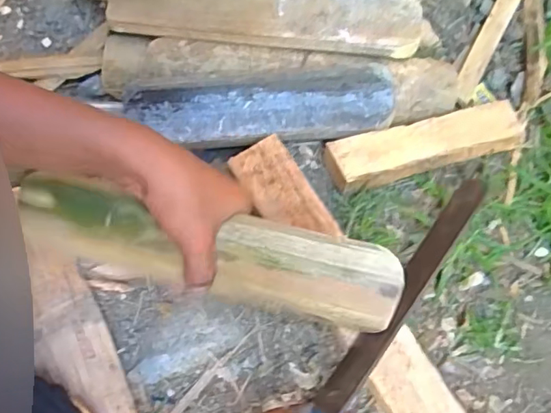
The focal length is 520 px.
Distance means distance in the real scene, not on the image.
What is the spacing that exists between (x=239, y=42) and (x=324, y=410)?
1.105ft

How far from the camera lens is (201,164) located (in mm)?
380

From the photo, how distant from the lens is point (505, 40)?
55.6 cm

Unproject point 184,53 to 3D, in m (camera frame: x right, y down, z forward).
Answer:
(-0.087, -0.146, 0.495)

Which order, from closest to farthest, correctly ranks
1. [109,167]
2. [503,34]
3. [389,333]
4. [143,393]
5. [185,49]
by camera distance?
[109,167]
[389,333]
[143,393]
[185,49]
[503,34]

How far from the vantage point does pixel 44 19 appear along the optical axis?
56.7 cm

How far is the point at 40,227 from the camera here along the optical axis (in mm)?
424

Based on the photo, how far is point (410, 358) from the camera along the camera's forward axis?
426 millimetres

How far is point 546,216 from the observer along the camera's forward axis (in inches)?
19.54

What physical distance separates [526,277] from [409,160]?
0.157m

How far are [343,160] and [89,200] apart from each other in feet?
0.737

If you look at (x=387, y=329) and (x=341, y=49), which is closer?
(x=387, y=329)

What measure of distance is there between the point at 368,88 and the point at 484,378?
0.937 feet

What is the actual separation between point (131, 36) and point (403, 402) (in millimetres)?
413

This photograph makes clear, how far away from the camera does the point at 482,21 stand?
0.562 metres

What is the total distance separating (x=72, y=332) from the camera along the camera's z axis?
44.6 centimetres

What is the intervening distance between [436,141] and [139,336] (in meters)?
0.327

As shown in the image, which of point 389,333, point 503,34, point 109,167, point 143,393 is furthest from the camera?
point 503,34

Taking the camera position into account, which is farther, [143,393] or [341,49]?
[341,49]

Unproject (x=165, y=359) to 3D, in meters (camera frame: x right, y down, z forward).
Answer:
(-0.095, 0.132, 0.449)

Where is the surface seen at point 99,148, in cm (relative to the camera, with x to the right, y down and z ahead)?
(-11.4, -3.7, 33.7)

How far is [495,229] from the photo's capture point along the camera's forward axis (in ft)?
1.644

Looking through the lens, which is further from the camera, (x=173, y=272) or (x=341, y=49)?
(x=341, y=49)
